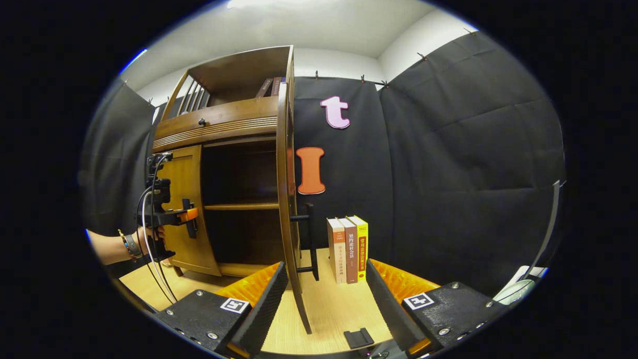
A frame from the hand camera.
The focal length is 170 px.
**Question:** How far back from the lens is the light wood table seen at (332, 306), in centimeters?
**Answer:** 40.6 cm

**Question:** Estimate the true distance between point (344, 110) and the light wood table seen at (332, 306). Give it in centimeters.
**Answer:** 134.5 cm

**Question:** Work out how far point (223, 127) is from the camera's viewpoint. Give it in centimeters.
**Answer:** 48.8 cm

